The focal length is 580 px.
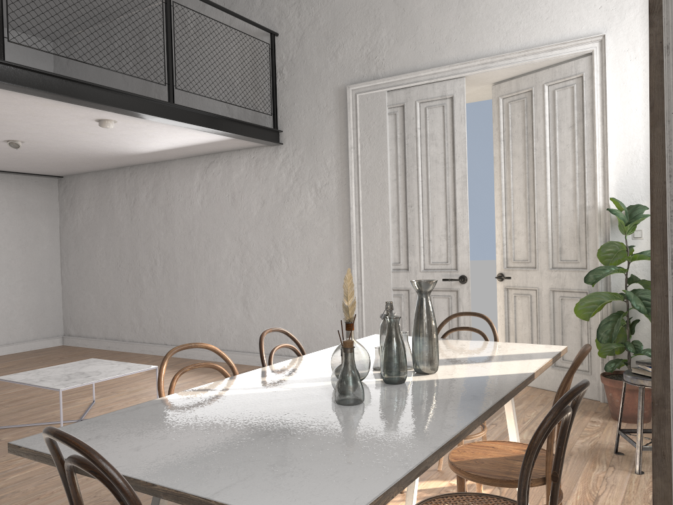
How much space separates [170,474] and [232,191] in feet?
18.3

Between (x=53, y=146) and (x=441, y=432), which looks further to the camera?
(x=53, y=146)

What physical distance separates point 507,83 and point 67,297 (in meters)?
6.71

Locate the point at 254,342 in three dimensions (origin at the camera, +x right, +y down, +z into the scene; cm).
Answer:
(-94, 97, 664)

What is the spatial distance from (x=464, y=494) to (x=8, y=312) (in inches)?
302

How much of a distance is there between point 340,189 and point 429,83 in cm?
135

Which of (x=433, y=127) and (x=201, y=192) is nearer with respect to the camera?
(x=433, y=127)

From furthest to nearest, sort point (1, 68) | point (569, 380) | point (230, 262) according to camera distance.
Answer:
1. point (230, 262)
2. point (1, 68)
3. point (569, 380)

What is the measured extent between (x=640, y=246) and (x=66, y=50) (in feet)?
25.8

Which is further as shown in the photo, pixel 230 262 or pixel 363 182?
pixel 230 262

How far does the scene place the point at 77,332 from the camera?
840 cm

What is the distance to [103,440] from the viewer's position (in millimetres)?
1653

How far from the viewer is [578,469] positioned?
3.34m

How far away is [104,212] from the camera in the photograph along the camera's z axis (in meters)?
8.01

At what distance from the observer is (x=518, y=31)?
16.3ft

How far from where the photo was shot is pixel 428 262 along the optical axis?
552cm

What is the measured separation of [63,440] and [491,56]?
476 centimetres

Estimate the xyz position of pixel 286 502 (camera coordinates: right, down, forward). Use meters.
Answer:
(-0.10, 0.51, 1.21)

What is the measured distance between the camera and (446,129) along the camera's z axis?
5380mm

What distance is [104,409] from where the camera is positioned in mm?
4938

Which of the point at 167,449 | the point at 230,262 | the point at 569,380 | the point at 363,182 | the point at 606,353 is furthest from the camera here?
the point at 230,262

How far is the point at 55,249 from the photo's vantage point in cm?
851

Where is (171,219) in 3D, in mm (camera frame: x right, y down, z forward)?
(-2072, -479, 7306)
